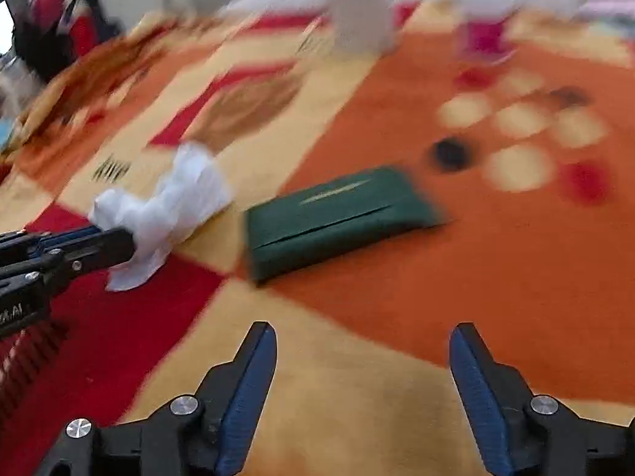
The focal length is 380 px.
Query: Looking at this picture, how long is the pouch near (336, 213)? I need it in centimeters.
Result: I make the pouch near (336, 213) about 8.6 centimeters.
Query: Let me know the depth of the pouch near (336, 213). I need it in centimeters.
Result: It's about 17.4 centimeters away.
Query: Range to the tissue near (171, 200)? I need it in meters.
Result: About 0.178 meters.
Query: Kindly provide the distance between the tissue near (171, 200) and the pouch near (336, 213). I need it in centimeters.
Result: 8.7 centimeters or so.
